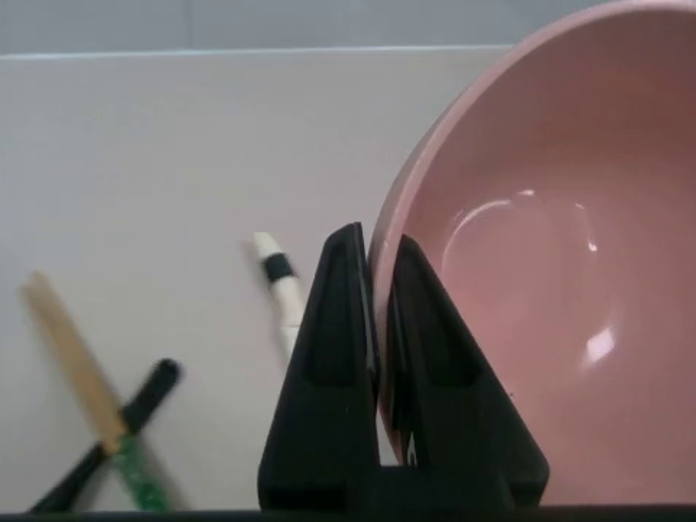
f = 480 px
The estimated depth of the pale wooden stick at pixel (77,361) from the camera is 30 centimetres.
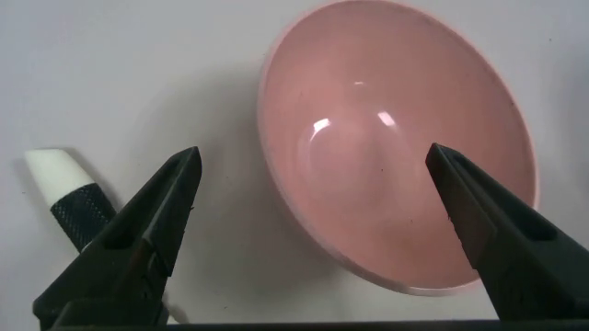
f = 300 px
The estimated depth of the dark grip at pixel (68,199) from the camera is 15 centimetres.
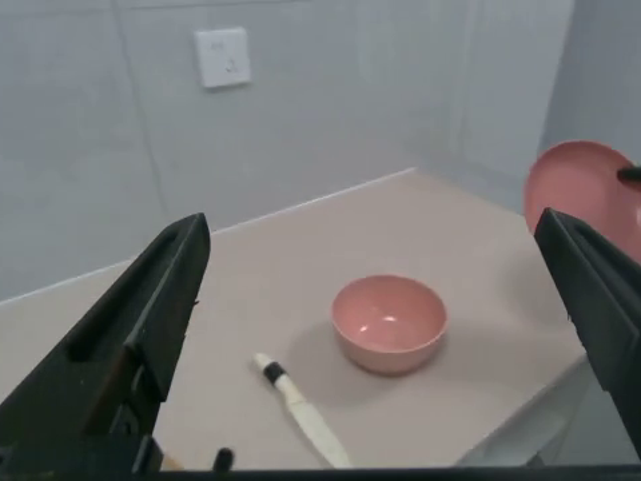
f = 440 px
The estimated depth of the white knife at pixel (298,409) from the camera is 50 centimetres.
